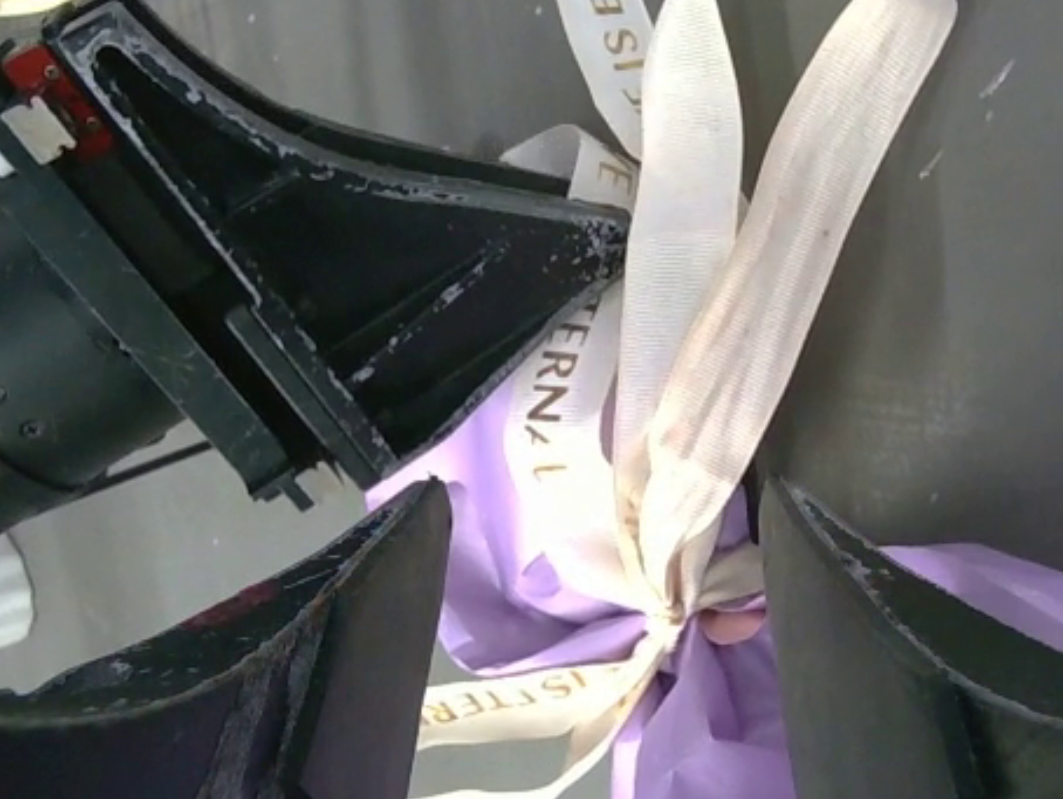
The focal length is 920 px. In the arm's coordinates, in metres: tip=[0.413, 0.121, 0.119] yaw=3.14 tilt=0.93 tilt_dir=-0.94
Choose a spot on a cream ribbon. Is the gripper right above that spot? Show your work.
Cream ribbon: pixel (698, 338)
Going straight down, the gripper lands at: (859, 404)
Error right in the picture ≈ -0.018 m
Error up in the picture ≈ 0.020 m
Picture right, in the arm's axes = (cos(yaw), sin(yaw)) = (cos(3.14), sin(3.14)) = (-1.000, 0.002)
Picture up, in the arm's axes = (-sin(yaw), cos(yaw)) = (-0.002, -1.000)
Move = error right × picture right + error up × picture up = -0.018 × (-1.000, 0.002) + 0.020 × (-0.002, -1.000) = (0.018, -0.020) m
New position = tip + move = (0.413, 0.121) + (0.018, -0.020) = (0.431, 0.101) m
Length of the move = √(0.018² + (-0.020)²) = 0.027 m
Lined up (within 0.02 m)? 0.027 ≥ 0.02, so no
